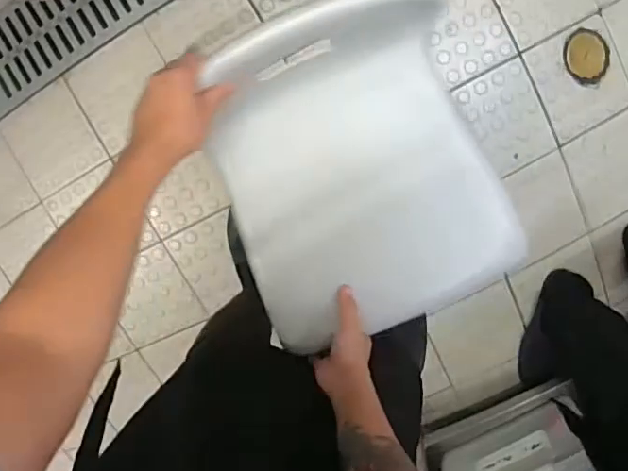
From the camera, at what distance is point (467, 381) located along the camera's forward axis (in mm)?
1332

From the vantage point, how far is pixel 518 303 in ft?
4.159

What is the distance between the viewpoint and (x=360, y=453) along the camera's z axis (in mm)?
520

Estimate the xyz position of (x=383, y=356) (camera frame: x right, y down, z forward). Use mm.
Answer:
(93, 157, 748)

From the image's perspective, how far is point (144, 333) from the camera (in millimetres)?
1322

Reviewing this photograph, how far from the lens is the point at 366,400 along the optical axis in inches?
22.94

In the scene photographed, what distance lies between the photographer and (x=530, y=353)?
1.263 m

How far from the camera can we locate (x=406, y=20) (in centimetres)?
59.1

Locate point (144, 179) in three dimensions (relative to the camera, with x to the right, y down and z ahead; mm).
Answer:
(-130, -43, 432)

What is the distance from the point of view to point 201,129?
508 millimetres

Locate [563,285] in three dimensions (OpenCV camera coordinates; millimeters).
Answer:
(549, 113, 1190)

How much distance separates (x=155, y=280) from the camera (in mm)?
1271
